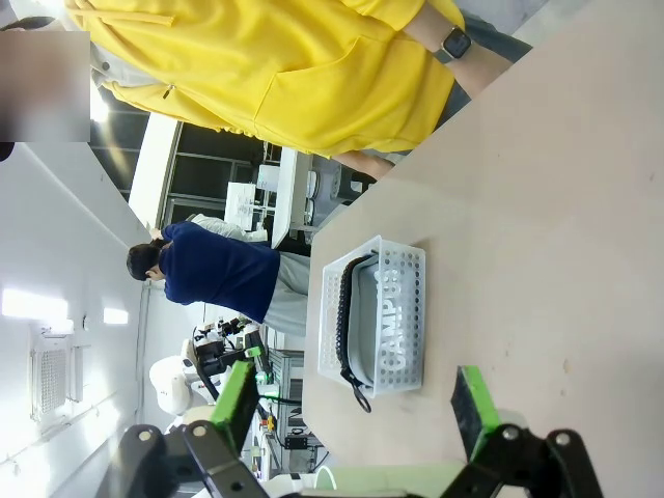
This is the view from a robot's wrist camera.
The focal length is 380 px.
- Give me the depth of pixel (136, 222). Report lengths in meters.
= 4.575
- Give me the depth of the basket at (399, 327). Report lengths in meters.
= 0.480
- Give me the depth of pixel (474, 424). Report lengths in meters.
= 0.105
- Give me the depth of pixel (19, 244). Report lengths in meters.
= 1.882
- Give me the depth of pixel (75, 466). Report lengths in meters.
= 2.509
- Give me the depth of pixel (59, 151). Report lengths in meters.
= 2.274
